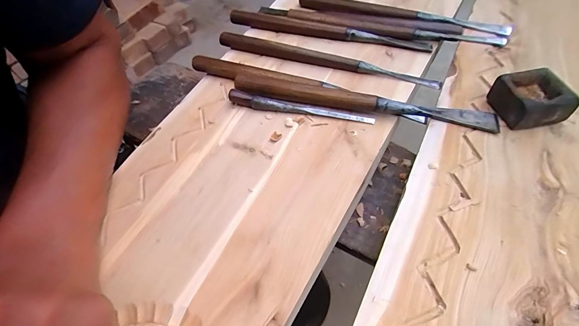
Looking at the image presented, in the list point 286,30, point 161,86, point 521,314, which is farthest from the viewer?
point 161,86

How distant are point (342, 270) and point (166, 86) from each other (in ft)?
1.989

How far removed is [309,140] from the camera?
0.299 m

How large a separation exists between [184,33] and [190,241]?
56.35 inches

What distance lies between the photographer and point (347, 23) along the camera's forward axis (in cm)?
39.6

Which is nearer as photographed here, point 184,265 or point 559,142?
point 184,265

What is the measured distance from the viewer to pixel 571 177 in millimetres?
248

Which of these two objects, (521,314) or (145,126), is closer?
(521,314)

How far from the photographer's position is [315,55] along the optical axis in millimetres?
362

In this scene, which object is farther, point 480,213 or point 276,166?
point 276,166

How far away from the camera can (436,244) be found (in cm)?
22.5

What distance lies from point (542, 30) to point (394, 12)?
16.4 centimetres

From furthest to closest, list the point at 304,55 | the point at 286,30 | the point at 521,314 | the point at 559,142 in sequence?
the point at 286,30
the point at 304,55
the point at 559,142
the point at 521,314

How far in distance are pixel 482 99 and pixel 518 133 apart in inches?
2.00

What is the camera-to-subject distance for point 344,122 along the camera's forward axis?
309 millimetres

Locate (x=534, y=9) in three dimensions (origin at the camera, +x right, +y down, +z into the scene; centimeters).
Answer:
(30.1, -18.9, 39.0)

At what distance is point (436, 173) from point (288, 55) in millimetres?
212

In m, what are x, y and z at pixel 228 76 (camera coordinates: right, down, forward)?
(-0.068, -0.096, 0.350)

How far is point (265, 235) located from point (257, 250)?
14mm

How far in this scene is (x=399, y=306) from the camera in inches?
7.89

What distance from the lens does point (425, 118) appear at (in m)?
0.298

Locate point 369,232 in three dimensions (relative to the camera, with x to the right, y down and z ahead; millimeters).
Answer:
(76, 67, 302)

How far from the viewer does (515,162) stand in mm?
260
